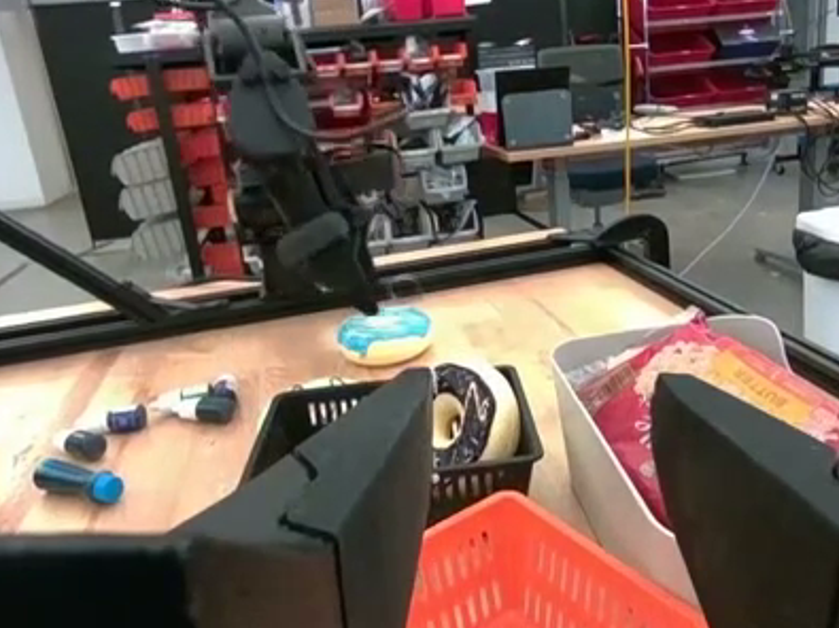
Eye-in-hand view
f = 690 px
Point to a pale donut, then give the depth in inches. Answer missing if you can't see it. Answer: (474, 412), 14.3 inches
